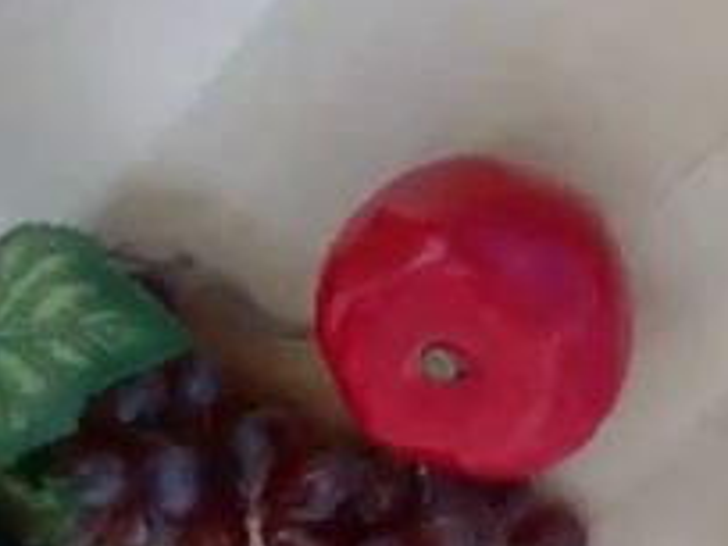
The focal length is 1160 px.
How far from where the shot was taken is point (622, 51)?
263 mm

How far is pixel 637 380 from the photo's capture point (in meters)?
0.28

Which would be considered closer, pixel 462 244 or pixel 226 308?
pixel 462 244

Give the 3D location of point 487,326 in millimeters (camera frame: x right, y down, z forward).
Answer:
(25, 11, 230)

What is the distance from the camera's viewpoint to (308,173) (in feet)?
0.95

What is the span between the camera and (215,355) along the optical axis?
0.31 meters

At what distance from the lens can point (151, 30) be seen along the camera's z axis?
11.51 inches

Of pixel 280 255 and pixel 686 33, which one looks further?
pixel 280 255

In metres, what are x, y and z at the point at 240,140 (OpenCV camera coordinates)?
(-0.027, -0.030, 0.293)

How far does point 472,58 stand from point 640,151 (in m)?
0.04

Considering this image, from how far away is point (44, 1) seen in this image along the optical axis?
0.30m

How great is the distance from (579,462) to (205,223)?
110 millimetres

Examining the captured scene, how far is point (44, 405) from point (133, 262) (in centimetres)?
5.3

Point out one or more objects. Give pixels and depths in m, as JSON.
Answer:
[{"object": "red apple", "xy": [469, 315], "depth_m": 0.231}]

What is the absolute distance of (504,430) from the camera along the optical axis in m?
0.24

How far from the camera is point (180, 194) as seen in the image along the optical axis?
301 mm

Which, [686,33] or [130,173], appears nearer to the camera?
[686,33]

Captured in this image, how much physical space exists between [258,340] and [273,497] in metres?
0.05
